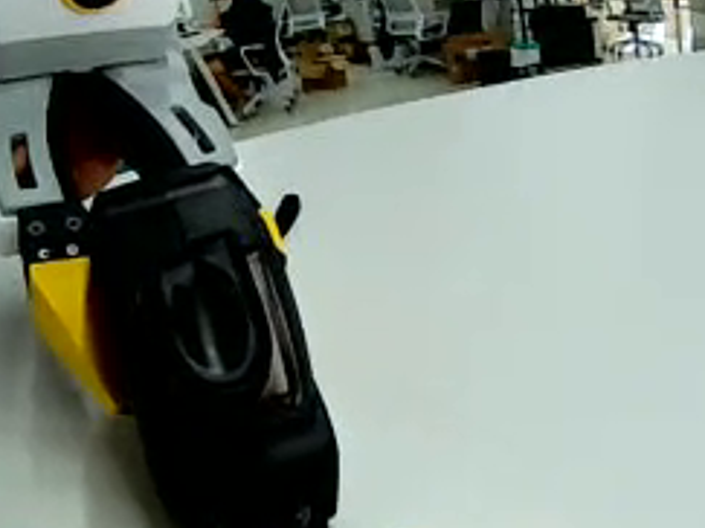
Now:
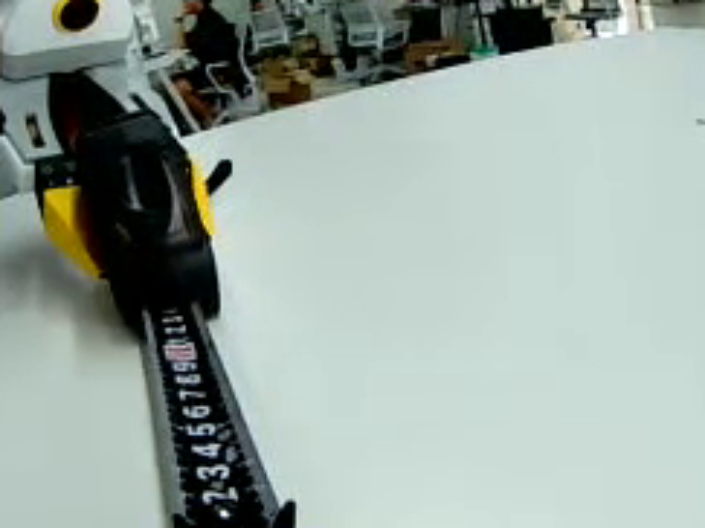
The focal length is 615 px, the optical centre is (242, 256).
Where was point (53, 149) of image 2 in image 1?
[49, 193]
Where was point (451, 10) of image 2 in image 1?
[492, 2]
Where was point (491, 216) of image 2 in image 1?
[691, 336]
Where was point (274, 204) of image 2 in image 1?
[373, 273]
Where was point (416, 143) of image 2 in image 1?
[541, 187]
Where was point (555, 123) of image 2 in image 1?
[701, 173]
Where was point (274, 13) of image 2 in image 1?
out of view
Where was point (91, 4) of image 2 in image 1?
out of view
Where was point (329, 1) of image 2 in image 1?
out of view
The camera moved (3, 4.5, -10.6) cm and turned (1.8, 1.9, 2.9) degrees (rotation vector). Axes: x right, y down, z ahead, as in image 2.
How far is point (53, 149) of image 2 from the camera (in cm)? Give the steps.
Same point in image 1: (49, 193)
Lens distortion: too large to triangulate
Depth ~ 30.4 cm
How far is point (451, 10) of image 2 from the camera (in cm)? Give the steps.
Same point in image 1: (492, 2)
Lens distortion: too large to triangulate
Depth ~ 491.2 cm
